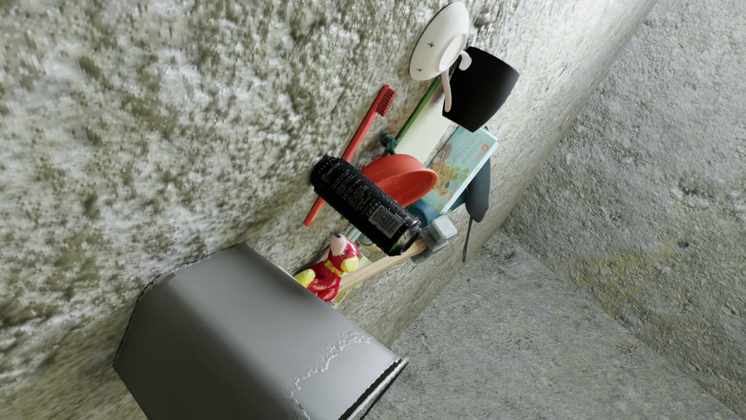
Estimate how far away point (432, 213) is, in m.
1.072
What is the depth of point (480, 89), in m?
0.703
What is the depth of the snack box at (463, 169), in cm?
101.7
